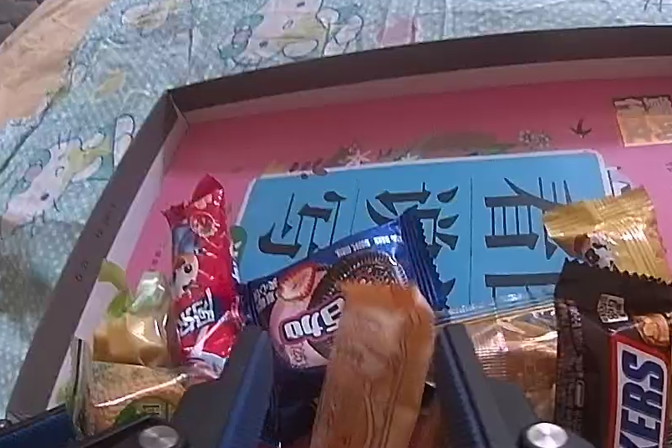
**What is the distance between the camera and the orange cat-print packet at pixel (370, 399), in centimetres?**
That's 13.0 centimetres.

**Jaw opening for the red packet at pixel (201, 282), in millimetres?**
Somewhere near 25 millimetres.

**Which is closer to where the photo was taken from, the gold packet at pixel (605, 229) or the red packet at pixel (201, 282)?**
The closer one is the gold packet.

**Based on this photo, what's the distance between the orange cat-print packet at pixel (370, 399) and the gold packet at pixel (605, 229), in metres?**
About 0.090 metres, straight-line.

